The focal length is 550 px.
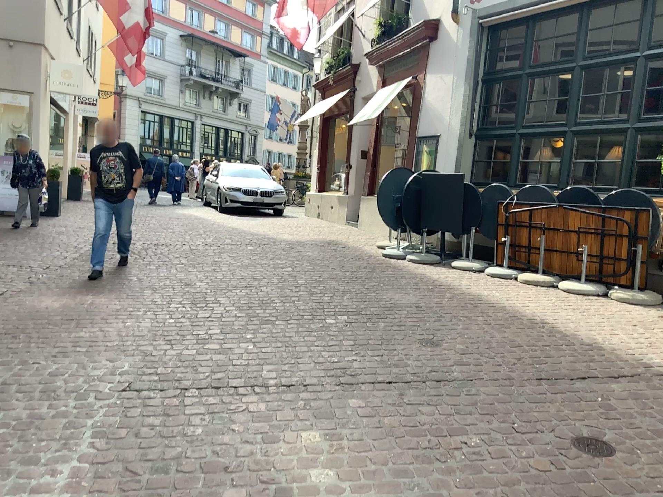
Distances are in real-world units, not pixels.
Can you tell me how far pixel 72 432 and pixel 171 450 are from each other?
50 centimetres

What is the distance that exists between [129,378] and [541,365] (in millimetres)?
2523

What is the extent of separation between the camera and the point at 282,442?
2.49 metres

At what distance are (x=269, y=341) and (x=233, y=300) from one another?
113 cm

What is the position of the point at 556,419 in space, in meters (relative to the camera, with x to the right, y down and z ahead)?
(1.16, 0.86, 2.77)

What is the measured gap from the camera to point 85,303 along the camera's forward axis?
15.0ft

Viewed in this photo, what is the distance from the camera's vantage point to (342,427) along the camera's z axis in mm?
2648

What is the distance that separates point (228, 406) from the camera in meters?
2.83

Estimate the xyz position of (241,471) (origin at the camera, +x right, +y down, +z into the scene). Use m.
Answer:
(-0.35, 0.91, 2.26)

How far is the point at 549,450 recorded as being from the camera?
8.10 ft

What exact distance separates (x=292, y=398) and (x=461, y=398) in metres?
0.91

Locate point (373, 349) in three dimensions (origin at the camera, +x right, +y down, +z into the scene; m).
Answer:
(0.32, 0.68, 3.74)

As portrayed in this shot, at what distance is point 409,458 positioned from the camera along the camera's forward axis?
7.82ft

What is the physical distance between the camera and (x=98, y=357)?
134 inches

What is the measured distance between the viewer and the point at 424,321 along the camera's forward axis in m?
4.45

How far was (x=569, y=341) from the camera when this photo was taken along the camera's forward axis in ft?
13.1

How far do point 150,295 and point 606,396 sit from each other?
363cm
